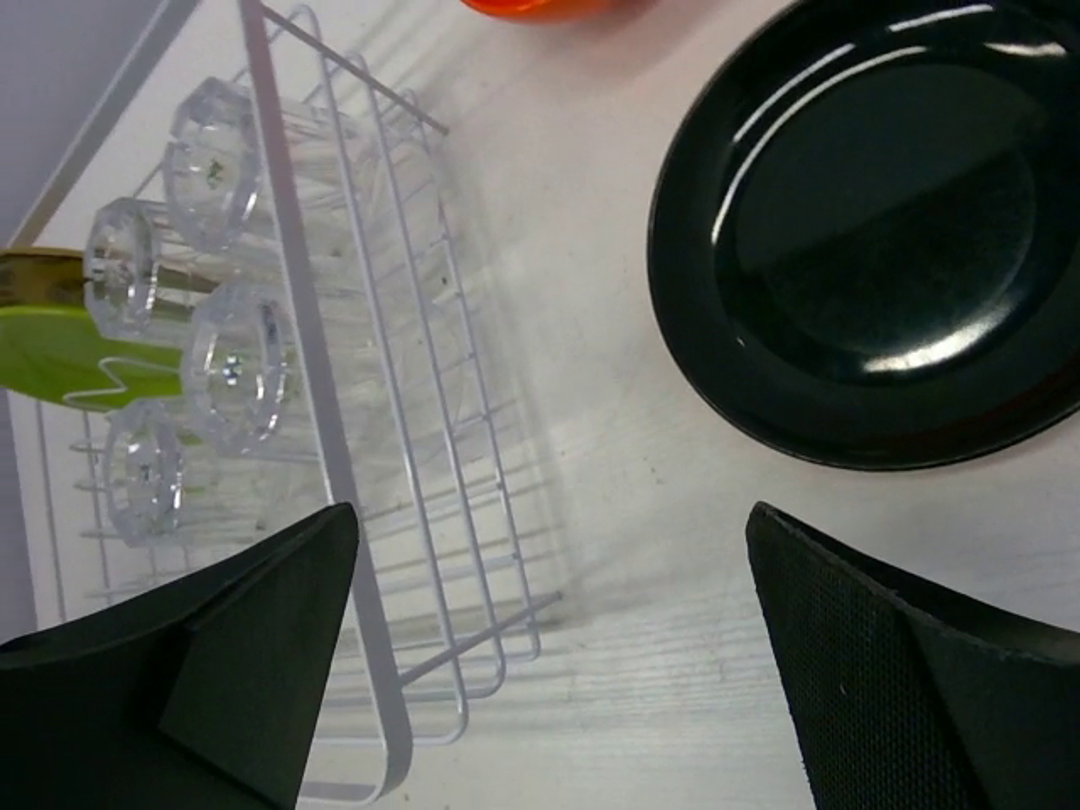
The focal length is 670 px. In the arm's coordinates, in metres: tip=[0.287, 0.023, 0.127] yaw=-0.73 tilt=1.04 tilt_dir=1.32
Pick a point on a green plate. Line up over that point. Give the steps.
Green plate: at (54, 353)
Where the gripper would land: (749, 464)
Offset right in the image ≈ -0.367 m
Offset up in the image ≈ 0.054 m
Image right, in the arm's axes = (cos(yaw), sin(yaw)) = (cos(-0.73), sin(-0.73)) = (0.745, -0.667)
Image up, in the arm's axes = (-sin(yaw), cos(yaw)) = (0.667, 0.745)
Move = offset right · image right + offset up · image up = -0.367 · (0.745, -0.667) + 0.054 · (0.667, 0.745) = (-0.237, 0.285) m
Goal = tip + move = (0.287, 0.023) + (-0.237, 0.285) = (0.050, 0.308) m
Distance to move = √((-0.237)² + 0.285²) = 0.371 m
Lined up to begin with (within 0.02 m)? 0.371 ≥ 0.02, so no
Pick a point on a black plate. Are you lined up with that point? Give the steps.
Black plate: at (864, 260)
Where the gripper would land: (749, 464)
Offset right in the image ≈ 0.041 m
Offset up in the image ≈ 0.068 m
Image right, in the arm's axes = (cos(yaw), sin(yaw)) = (cos(-0.73), sin(-0.73)) = (0.745, -0.667)
Image up, in the arm's axes = (-sin(yaw), cos(yaw)) = (0.667, 0.745)
Move = offset right · image right + offset up · image up = 0.041 · (0.745, -0.667) + 0.068 · (0.667, 0.745) = (0.076, 0.023) m
Goal = tip + move = (0.287, 0.023) + (0.076, 0.023) = (0.363, 0.046) m
Distance to move = √(0.076² + 0.023²) = 0.079 m
Lined up (within 0.02 m)? 0.079 ≥ 0.02, so no
